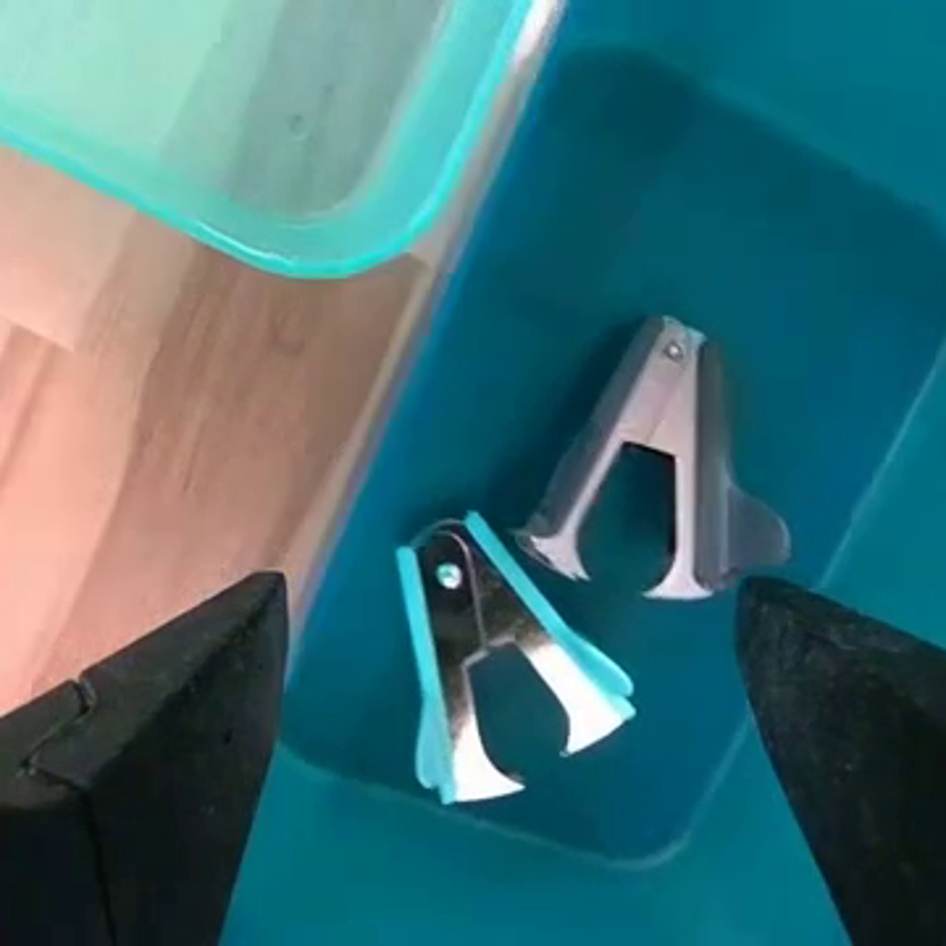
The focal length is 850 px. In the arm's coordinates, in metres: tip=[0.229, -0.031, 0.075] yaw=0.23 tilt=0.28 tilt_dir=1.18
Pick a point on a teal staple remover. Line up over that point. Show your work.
Teal staple remover: at (453, 621)
Where the gripper would land: (434, 534)
Gap right in the picture ≈ 0.003 m
Gap up in the picture ≈ -0.017 m
Picture right, in the arm's axes = (cos(yaw), sin(yaw)) = (cos(0.23), sin(0.23)) = (0.974, 0.228)
Picture up, in the arm's axes = (-sin(yaw), cos(yaw)) = (-0.228, 0.974)
Move = gap right · picture right + gap up · picture up = 0.003 · (0.974, 0.228) + (-0.017) · (-0.228, 0.974) = (0.007, -0.016) m
New position = tip + move = (0.229, -0.031) + (0.007, -0.016) = (0.236, -0.047) m
Length of the move = √(0.007² + (-0.016)²) = 0.017 m
Lined up to begin with (within 0.02 m)? 0.017 < 0.02, so yes
